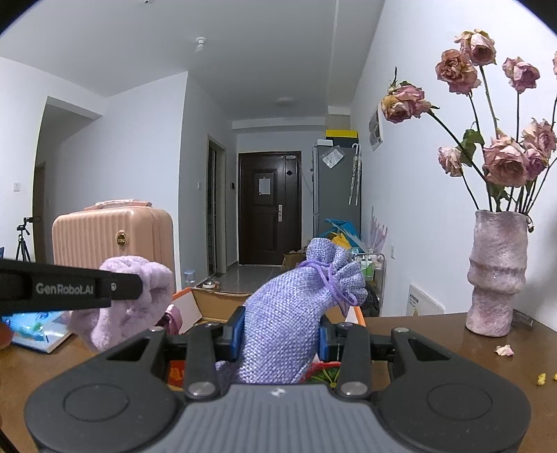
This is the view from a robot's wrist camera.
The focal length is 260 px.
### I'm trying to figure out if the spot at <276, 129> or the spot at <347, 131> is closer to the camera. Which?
The spot at <347, 131>

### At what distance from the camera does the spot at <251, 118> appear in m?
4.22 m

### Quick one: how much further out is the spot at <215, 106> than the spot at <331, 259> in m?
3.22 m

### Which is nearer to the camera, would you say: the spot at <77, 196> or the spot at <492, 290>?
The spot at <492, 290>

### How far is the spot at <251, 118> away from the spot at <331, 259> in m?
4.75 m

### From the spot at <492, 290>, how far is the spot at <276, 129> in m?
4.70 m

